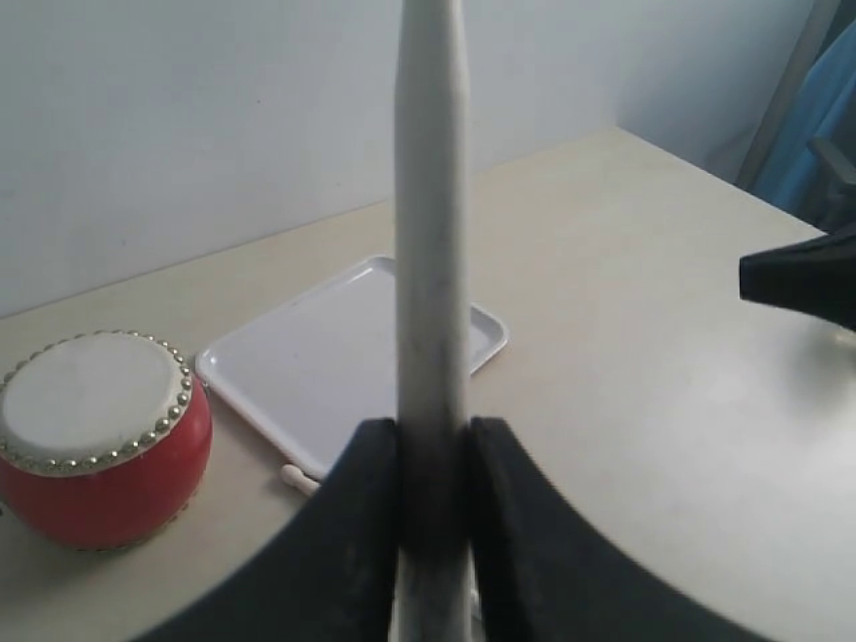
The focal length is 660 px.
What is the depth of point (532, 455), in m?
0.557
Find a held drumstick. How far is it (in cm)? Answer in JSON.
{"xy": [431, 201], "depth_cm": 10.6}
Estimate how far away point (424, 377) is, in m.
0.110
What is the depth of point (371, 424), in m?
0.112
